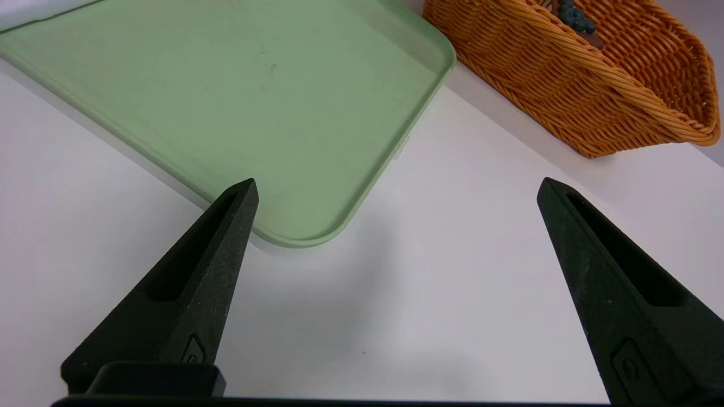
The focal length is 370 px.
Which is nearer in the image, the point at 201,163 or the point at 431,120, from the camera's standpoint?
the point at 201,163

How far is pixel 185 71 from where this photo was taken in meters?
0.238

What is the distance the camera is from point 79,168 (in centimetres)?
19.0

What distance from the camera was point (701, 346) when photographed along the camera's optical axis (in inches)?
2.44

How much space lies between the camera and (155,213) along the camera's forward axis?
193 mm

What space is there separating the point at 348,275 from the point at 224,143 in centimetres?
11.0

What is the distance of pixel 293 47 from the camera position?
0.930 feet

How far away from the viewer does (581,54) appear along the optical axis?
272 mm

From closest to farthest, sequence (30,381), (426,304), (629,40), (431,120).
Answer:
(30,381)
(426,304)
(431,120)
(629,40)

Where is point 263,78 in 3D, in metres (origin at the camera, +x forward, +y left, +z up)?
(0.259, 0.072, 0.091)

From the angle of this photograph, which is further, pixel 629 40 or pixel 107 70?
pixel 629 40

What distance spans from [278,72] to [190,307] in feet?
0.746

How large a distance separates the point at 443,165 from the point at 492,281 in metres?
0.094

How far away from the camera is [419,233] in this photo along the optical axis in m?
0.249

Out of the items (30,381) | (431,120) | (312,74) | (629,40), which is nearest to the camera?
(30,381)

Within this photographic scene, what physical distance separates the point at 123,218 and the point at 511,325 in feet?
0.782

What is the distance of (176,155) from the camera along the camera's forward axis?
0.210 m

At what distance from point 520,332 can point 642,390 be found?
0.187 metres

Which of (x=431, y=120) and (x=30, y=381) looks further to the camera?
(x=431, y=120)

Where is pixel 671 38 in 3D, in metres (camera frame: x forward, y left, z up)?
(0.390, -0.329, 0.180)

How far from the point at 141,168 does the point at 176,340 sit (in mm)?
166

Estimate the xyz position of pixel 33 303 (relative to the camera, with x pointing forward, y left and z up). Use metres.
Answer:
(0.158, 0.144, -0.042)

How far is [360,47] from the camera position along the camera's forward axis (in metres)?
0.312
